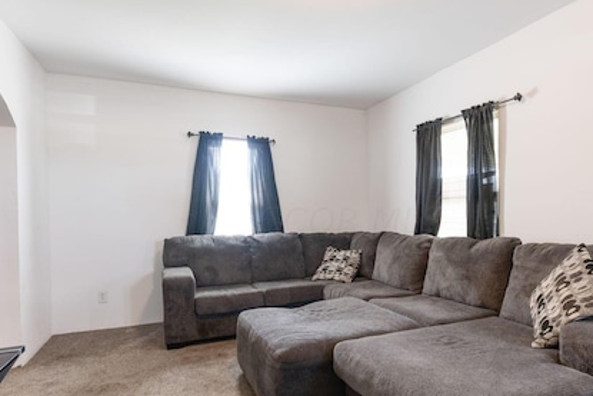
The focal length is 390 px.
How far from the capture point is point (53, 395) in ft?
8.56

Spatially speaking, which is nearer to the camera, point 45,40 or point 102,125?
point 45,40

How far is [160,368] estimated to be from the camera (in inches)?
117

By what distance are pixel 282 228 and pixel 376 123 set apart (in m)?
1.75

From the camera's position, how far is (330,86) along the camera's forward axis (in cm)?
421

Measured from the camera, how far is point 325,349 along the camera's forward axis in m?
2.00

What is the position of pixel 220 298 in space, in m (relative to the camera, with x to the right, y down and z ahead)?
(-0.63, 0.87, 3.44)

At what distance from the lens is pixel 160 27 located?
3.02m

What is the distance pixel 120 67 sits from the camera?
12.7ft

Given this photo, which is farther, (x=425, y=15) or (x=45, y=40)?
(x=45, y=40)

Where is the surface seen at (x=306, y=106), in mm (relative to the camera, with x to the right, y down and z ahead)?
(156, -1111, 4872)

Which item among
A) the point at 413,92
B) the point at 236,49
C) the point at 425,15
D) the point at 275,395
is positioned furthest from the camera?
the point at 413,92

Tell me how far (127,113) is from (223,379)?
2854 millimetres

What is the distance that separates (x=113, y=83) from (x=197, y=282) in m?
2.15

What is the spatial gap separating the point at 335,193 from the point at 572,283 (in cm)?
333

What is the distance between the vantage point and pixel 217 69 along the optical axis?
3793 mm

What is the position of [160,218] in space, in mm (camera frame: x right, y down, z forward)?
(-1378, 223, 4297)

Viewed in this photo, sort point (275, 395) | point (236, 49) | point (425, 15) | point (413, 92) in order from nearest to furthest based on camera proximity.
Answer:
point (275, 395)
point (425, 15)
point (236, 49)
point (413, 92)

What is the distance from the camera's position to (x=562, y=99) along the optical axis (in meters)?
2.45

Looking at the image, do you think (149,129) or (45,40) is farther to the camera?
(149,129)

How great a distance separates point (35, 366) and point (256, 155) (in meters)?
2.70

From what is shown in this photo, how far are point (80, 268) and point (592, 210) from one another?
437cm

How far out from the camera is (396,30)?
9.47ft
